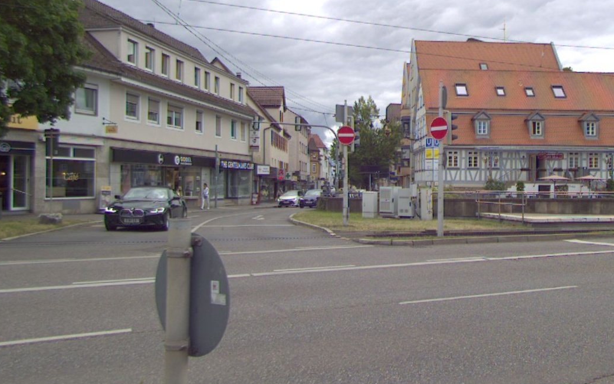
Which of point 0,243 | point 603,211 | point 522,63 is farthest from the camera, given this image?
point 522,63

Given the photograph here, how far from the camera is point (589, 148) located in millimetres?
44935

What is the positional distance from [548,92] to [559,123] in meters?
3.70

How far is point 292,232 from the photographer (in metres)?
16.8

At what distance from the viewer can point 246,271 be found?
932 centimetres

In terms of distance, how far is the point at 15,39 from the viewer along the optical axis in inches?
671

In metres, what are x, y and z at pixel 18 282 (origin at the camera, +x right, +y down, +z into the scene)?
(-3.95, 1.20, 8.72)

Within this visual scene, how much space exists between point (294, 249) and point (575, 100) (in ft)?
140

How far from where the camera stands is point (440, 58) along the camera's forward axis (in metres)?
62.3

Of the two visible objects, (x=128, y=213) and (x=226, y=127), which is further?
(x=226, y=127)

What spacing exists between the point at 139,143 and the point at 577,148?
33.2 m

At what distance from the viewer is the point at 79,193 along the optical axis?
29.8 m

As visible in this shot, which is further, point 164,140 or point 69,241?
point 164,140

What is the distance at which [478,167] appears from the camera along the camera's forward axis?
1790 inches

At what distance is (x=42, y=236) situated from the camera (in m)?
15.6

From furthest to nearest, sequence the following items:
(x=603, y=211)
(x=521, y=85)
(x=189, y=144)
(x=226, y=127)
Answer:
1. (x=521, y=85)
2. (x=226, y=127)
3. (x=189, y=144)
4. (x=603, y=211)

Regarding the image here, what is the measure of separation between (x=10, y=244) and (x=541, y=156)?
133 feet

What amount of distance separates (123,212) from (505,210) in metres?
13.6

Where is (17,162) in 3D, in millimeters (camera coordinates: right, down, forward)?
(-12750, -1304, 27919)

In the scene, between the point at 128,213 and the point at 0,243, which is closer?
the point at 0,243

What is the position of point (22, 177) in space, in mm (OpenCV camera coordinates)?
(-12530, -647, 27841)

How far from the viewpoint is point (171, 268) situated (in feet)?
32.8

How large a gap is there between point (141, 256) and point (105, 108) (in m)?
21.6
